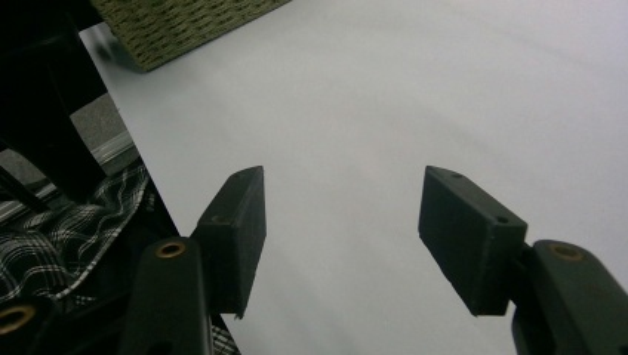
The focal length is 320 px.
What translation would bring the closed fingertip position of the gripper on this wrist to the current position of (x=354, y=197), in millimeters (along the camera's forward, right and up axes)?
(147, 24, -10)

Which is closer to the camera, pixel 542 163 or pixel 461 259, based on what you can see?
pixel 461 259

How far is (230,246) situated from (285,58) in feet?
1.07

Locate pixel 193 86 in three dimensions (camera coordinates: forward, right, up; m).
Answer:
(0.357, -0.134, 0.101)

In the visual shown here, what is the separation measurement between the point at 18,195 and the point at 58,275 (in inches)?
44.65

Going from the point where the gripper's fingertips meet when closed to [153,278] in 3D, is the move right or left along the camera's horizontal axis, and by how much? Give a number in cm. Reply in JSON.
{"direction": "left", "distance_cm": 3.8}

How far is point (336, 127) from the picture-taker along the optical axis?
0.980 ft

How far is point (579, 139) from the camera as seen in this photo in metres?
0.26

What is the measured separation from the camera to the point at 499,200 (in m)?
0.24

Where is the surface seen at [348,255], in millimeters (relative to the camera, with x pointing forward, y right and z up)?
(235, 26, -57)

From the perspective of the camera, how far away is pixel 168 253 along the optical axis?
0.07 meters

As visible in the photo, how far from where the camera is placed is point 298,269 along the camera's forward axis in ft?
0.77

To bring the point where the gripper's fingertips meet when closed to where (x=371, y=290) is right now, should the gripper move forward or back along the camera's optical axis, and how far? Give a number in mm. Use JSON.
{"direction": "forward", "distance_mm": 108}

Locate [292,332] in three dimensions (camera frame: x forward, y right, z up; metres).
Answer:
(0.214, -0.014, -0.103)

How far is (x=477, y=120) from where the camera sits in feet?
0.92

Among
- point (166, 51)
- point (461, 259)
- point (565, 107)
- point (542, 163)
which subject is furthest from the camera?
point (166, 51)

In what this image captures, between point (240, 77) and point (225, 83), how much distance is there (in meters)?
0.02

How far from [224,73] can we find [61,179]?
31.9 centimetres

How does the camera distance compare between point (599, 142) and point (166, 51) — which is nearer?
point (599, 142)

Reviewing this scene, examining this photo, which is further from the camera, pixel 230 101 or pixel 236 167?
pixel 230 101

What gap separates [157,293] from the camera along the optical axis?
54mm

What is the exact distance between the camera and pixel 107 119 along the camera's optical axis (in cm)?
128.6

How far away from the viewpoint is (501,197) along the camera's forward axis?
241mm

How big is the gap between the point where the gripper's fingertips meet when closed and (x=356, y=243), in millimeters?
136

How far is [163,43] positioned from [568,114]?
412 mm

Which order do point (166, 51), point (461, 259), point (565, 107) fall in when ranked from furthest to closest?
point (166, 51) → point (565, 107) → point (461, 259)

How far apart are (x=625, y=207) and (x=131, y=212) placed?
1.360 ft
